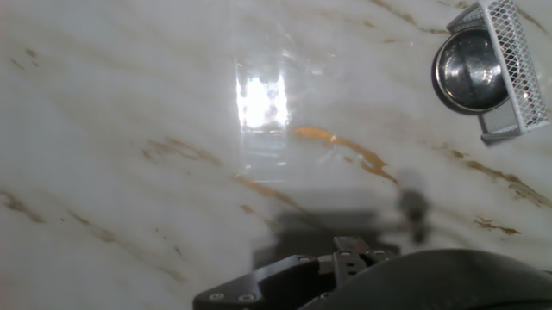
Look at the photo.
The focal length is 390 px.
Question: How far does the goal near (520, 69) sit from the plate near (465, 73), in centimetres? No need to be exact. Leave out the unit.
Answer: 6

Question: Depth of the goal near (520, 69) from the viewer, in centimetres? No need to be exact. Leave out the unit.
Answer: 32

Question: Depth of the plate near (465, 73) from the viewer, in centimetres? No need to be exact. Leave out the unit.
Answer: 37

Question: At what distance from the camera does pixel (311, 21) appear, in centimetres? No need to be exact. Leave out the unit.
Answer: 37

Question: depth of pixel (449, 52)
[centimetres] No need to be exact. Leave out the unit.
Answer: 37

